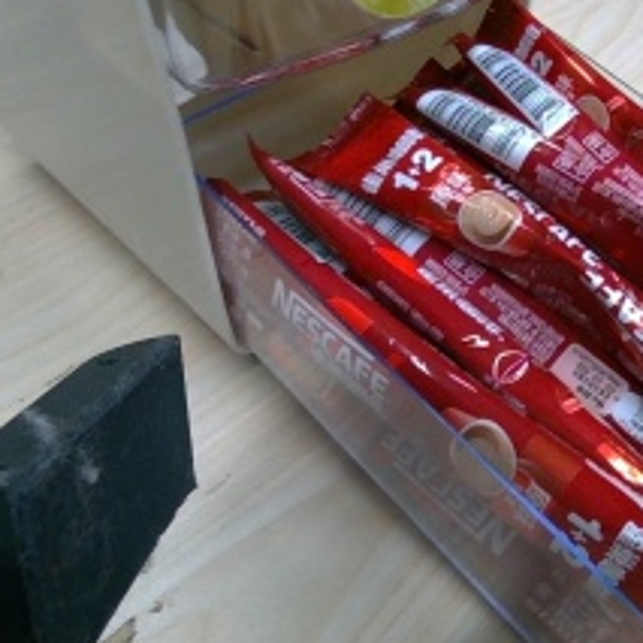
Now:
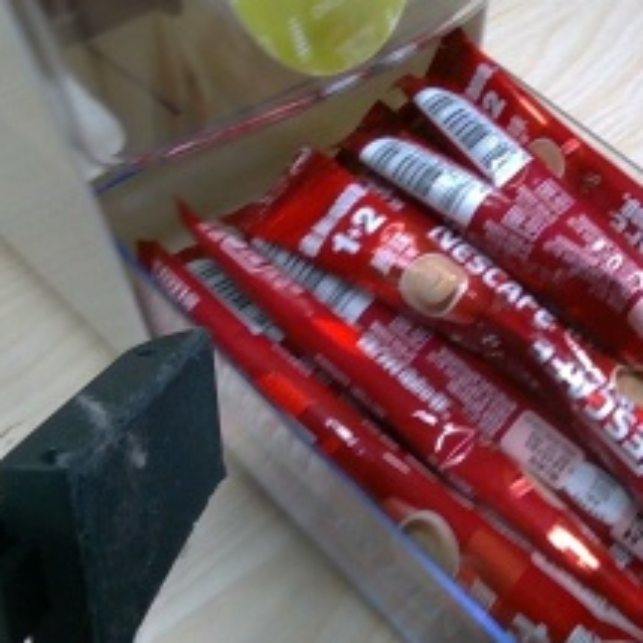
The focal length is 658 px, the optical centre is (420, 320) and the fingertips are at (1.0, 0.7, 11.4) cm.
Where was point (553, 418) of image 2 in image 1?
[599, 351]
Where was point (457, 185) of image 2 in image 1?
[509, 132]
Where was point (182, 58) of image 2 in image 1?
out of view
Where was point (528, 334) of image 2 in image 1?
[579, 264]
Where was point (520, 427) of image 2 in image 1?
[568, 357]
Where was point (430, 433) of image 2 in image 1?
[485, 354]
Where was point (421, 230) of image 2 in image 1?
[476, 172]
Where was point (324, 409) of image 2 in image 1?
[387, 329]
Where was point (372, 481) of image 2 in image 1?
[433, 392]
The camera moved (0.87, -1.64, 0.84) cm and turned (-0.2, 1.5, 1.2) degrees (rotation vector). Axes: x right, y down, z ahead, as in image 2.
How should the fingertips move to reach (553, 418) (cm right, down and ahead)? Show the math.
Match in image 1: (599, 351)
Lens distortion: small
With the camera's turn undone = (599, 351) rotated by (0.2, -1.5, -1.2) degrees = (581, 345)
Shift in y = 345 - 418 = -73 px
Pixels from centre = 345 - 320 = 25 px
Depth = (focal length * move down - pixels from centre * move ahead) / shift = (658 * (-1.64) - 25 * 0.84) / (-73) = (-1079.12 - 21) / (-73) = -1100.12 / (-73) = 15.1 cm
Right of the camera = (x - centre x) * depth / focal length = (553 - 420) * 15.1 / 658 = 3.1 cm
Down from the camera = (y - centre y) * depth / focal length = (418 - 320) * 15.1 / 658 = 2.2 cm
Offset = (right, down, depth) - fingertips = (3.1, 2.2, 15.1) - (1.0, 0.7, 11.4) = (2.1, 1.5, 3.7) cm
Between the fingers? no
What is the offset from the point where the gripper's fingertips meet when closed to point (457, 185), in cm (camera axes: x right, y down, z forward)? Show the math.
Match in image 1: (509, 132)
Lens distortion: small
With the camera's turn undone = (509, 132) rotated by (0.2, -1.5, -1.2) degrees = (488, 128)
Shift in y = 128 - 185 = -57 px
Pixels from centre = 128 - 320 = -192 px
Depth = (focal length * move down - pixels from centre * move ahead) / shift = (658 * (-1.64) - (-192) * 0.84) / (-57) = (-1079.12 - (-161.28)) / (-57) = -917.84 / (-57) = 16.1 cm
Right of the camera = (x - centre x) * depth / focal length = (457 - 420) * 16.1 / 658 = 0.9 cm
Down from the camera = (y - centre y) * depth / focal length = (185 - 320) * 16.1 / 658 = -3.3 cm
Offset = (right, down, depth) - fingertips = (0.9, -3.3, 16.1) - (1.0, 0.7, 11.4) = (-0.1, -4.0, 4.7) cm
Between the fingers? no
